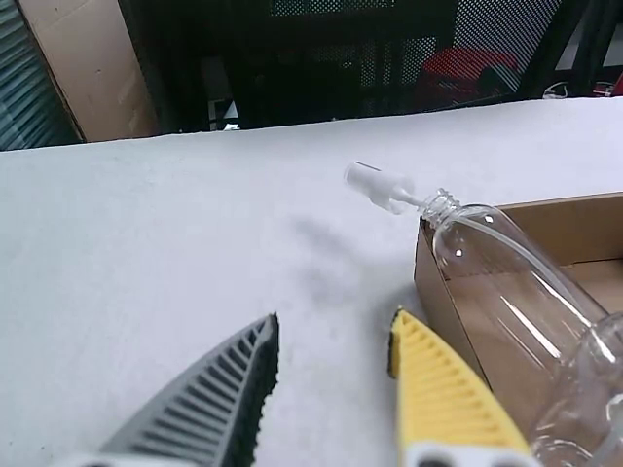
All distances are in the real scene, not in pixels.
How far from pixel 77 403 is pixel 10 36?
3.415 ft

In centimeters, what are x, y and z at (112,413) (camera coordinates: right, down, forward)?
(-10.6, 9.5, 23.3)

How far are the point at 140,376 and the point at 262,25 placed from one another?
1.750 feet

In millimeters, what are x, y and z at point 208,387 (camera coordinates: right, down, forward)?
(-22, 32, 93)

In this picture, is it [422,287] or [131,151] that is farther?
[131,151]

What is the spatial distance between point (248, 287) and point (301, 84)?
475 millimetres

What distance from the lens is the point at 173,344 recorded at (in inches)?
10.43

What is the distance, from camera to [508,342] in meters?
0.248

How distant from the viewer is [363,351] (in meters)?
0.249

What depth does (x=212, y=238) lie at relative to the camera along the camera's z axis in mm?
341

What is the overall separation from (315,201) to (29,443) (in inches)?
9.65

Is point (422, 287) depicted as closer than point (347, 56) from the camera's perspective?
Yes

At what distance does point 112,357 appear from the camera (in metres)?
0.261

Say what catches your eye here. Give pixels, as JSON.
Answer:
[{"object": "tilted clear bottle", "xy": [507, 282]}]

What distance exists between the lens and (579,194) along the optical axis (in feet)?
1.114

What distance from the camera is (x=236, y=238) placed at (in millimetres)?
338

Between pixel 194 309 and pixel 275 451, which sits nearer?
pixel 275 451

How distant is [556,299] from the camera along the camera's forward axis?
10.66 inches
